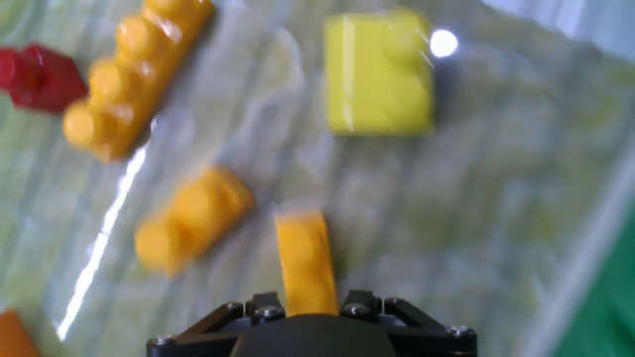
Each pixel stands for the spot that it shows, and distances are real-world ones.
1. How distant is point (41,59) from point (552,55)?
325 mm
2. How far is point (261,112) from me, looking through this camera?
307 mm
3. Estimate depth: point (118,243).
313 mm
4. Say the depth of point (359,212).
301 mm
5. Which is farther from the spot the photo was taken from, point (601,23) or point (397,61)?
point (601,23)
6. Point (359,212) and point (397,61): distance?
103 mm
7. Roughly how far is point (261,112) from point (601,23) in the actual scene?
230 mm
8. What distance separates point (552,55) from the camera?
292 mm
